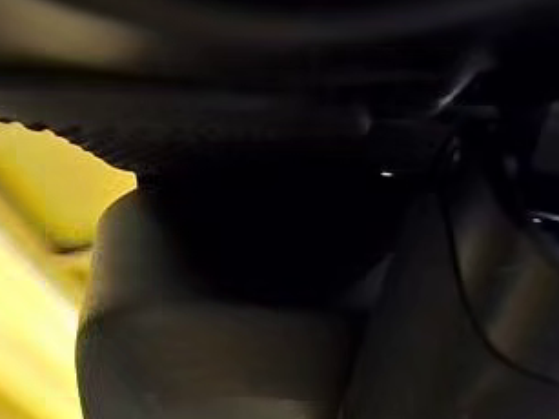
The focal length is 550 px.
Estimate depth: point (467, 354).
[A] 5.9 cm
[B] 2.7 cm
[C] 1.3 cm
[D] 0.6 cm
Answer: [A] 5.9 cm
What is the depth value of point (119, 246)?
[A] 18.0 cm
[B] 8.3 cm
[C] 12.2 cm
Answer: [B] 8.3 cm
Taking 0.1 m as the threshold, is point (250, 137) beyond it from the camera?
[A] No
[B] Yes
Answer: [A] No
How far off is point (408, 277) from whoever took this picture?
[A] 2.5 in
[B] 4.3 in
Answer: [A] 2.5 in
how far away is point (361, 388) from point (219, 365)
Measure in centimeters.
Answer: 2.0 cm
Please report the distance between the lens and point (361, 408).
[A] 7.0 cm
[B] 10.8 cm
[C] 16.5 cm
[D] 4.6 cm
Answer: [A] 7.0 cm
